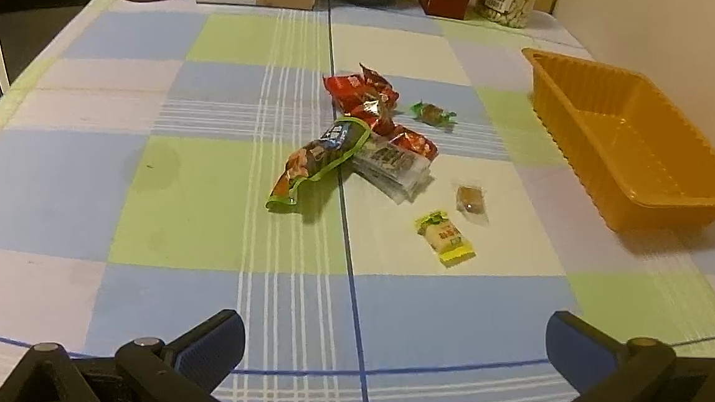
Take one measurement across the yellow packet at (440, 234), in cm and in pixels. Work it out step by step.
True size ~ 4.7 cm
Opposite edges: (425, 215), (462, 260)
Size in pixels = sqrt((462 - 425)**2 + (260 - 215)**2) = 58 px
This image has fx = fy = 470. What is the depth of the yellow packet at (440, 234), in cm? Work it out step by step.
Distance = focal length * true size / size in pixels = 470 * 4.7 / 58 = 38.1 cm
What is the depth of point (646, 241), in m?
0.411
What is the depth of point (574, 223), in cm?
41.0
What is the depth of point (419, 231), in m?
0.363
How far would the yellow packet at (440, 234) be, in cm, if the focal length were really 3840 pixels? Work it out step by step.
Distance = focal length * true size / size in pixels = 3840 * 4.7 / 58 = 311.2 cm
